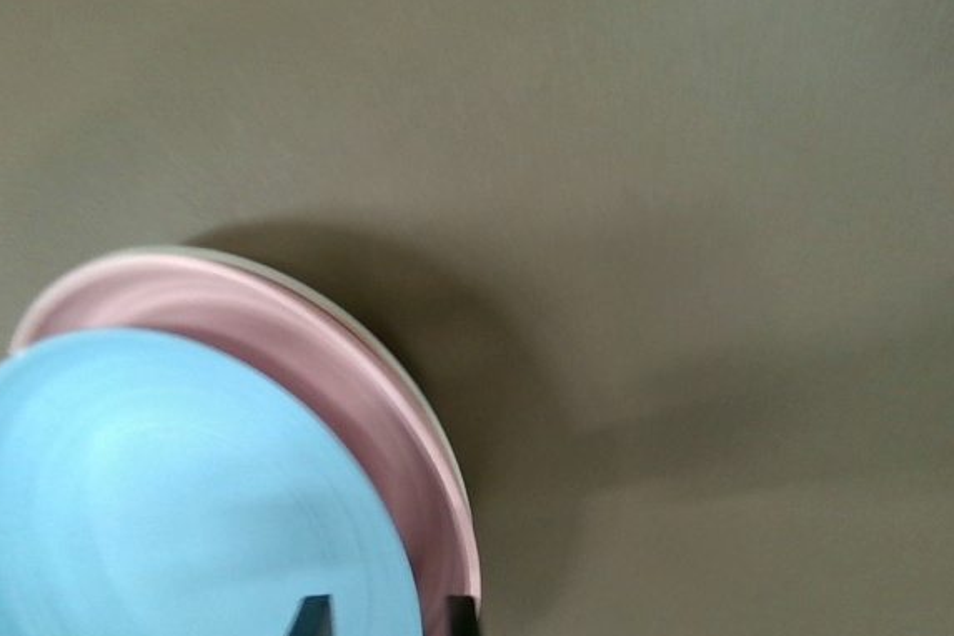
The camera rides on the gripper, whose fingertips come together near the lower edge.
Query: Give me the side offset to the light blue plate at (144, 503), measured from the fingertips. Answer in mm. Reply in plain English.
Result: Looks like 96 mm left.
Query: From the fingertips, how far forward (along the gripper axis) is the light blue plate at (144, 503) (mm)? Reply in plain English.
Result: Something like 80 mm.
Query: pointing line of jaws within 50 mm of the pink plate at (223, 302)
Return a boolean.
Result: false
